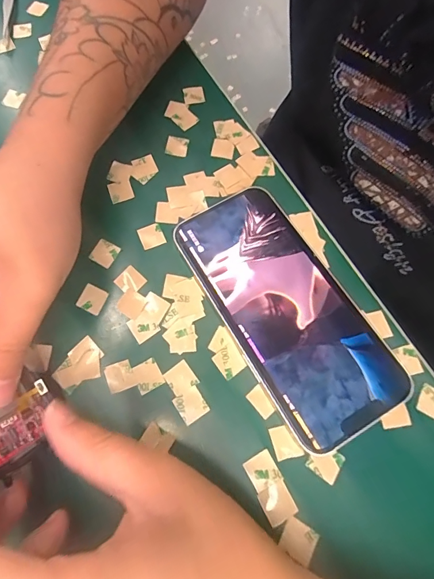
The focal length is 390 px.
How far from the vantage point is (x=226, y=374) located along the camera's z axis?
0.235 meters

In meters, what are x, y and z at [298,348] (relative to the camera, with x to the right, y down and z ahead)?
(0.042, 0.030, 0.235)

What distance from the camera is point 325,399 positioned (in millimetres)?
230

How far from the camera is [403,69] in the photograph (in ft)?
0.651

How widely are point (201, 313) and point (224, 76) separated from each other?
1261 mm

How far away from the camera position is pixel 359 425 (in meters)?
0.230

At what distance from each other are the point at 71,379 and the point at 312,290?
148 millimetres

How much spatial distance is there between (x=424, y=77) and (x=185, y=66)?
16.7 centimetres

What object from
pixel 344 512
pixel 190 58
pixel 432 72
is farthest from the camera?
pixel 190 58

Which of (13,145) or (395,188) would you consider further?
(395,188)

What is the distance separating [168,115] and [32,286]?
176 mm

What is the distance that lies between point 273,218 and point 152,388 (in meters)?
0.126

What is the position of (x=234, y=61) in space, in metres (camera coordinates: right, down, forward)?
(0.059, -0.773, 1.240)

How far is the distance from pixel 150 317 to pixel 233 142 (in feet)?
0.447

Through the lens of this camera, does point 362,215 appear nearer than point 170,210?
No

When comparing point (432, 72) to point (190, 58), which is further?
point (190, 58)

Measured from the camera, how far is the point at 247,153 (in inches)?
10.66

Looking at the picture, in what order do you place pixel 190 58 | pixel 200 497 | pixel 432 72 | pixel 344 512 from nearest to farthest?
1. pixel 200 497
2. pixel 432 72
3. pixel 344 512
4. pixel 190 58

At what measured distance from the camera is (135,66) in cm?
21.6

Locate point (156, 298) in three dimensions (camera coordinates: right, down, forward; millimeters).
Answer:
(-38, 4, 239)

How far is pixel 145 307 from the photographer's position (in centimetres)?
23.7

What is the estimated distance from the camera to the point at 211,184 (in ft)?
0.860

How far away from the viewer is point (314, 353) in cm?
23.5
